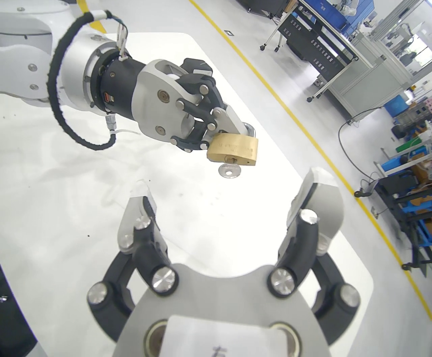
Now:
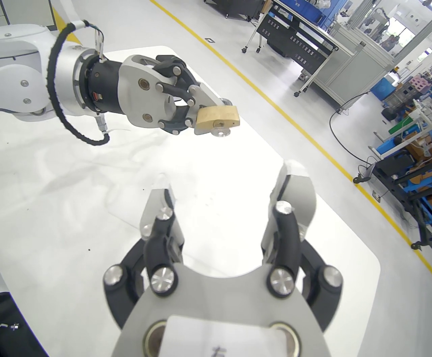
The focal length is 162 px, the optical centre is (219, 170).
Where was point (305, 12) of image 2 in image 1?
[329, 17]
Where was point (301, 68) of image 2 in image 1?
[317, 73]
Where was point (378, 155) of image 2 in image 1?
[382, 172]
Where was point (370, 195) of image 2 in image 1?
[369, 211]
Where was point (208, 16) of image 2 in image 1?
[230, 8]
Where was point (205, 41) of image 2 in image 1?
[224, 34]
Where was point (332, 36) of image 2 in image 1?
[354, 45]
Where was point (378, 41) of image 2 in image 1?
[398, 56]
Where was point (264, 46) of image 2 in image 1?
[283, 46]
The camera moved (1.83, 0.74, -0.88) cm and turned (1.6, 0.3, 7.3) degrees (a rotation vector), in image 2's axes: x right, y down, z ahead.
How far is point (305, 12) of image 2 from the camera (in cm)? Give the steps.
In image 1: (329, 17)
Lens distortion: too large to triangulate
Estimated depth ≈ 193.3 cm
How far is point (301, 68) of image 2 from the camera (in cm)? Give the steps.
In image 1: (317, 73)
Lens distortion: small
Without the rotation = (317, 73) rotated by (-1.6, -0.3, -7.3) degrees = (302, 68)
Parallax in x = 302 - 301 = 1 px, too small to triangulate
Estimated depth ≈ 316.7 cm
